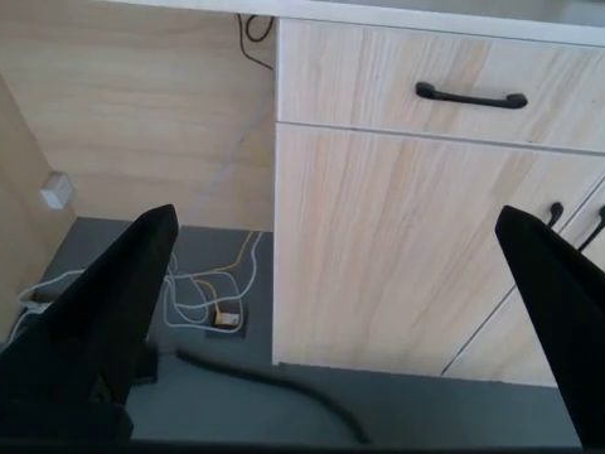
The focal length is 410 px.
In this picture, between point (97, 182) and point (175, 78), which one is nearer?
point (175, 78)

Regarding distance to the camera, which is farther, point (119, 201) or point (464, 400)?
point (119, 201)

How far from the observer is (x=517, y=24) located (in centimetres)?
40.0

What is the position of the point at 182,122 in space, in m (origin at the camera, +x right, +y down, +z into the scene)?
(-0.317, -0.274, 1.125)

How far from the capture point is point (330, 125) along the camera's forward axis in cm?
50.9

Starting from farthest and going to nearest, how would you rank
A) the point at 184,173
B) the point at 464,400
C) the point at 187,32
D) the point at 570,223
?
the point at 184,173 → the point at 464,400 → the point at 187,32 → the point at 570,223

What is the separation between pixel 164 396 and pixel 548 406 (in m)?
1.003

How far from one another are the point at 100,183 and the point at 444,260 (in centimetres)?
106.7

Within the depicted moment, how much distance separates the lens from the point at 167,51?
38.46 inches

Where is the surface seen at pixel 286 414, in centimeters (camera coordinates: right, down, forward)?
(-3.9, 48.1, 107.2)

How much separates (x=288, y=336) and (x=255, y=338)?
0.248 meters

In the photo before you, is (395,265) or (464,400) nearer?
(395,265)

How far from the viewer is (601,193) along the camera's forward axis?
0.570 metres

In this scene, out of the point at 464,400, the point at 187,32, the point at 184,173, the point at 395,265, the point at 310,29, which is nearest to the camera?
the point at 310,29

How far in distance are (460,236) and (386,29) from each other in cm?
36.1

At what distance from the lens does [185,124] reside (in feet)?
3.700

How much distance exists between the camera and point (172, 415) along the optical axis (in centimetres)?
107.2

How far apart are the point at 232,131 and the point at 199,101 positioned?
0.114 meters

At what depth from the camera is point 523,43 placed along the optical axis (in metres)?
0.417

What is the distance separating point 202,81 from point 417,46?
722 millimetres

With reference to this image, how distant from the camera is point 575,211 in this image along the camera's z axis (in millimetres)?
599

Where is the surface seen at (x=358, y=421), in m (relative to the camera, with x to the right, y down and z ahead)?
(0.143, 0.493, 1.053)

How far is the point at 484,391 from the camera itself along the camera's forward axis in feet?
3.601
